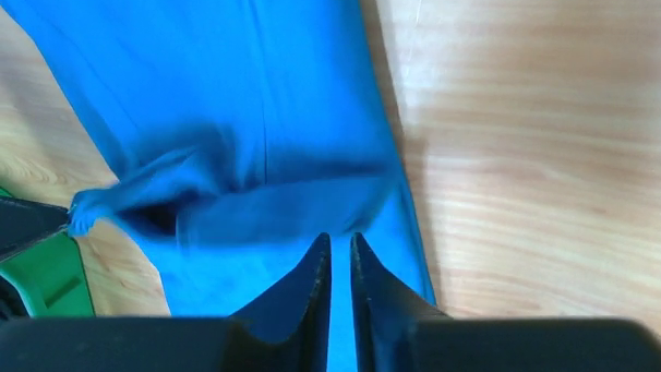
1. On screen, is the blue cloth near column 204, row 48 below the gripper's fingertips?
no
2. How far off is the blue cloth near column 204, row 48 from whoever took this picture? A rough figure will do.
around 19 cm
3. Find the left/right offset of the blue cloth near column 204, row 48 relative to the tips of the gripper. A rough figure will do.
left by 6 cm
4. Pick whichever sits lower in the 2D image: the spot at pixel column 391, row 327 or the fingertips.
the spot at pixel column 391, row 327
